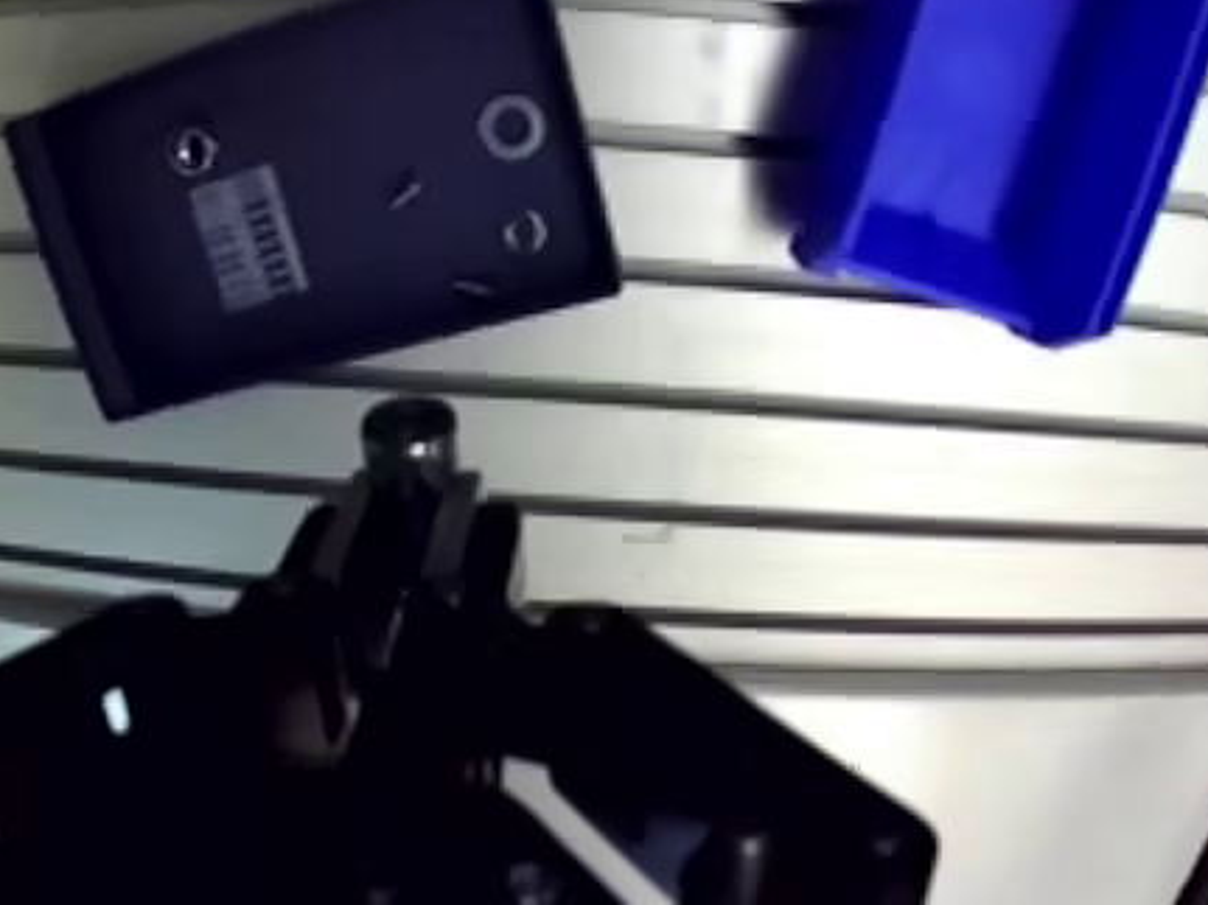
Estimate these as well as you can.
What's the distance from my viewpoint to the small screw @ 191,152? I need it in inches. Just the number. 14.7
